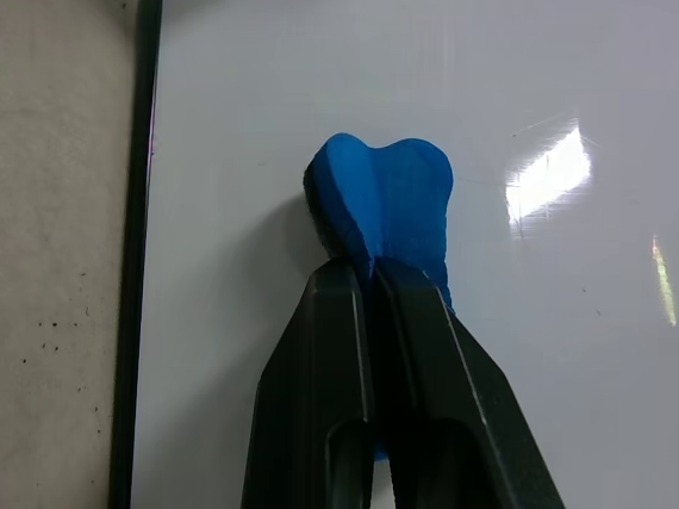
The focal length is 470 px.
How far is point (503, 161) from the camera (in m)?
0.128
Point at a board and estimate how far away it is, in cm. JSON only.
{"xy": [529, 80], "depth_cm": 13.8}
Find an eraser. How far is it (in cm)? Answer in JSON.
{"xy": [384, 193], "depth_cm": 10.6}
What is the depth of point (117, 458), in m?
0.102
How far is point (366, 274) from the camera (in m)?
0.093
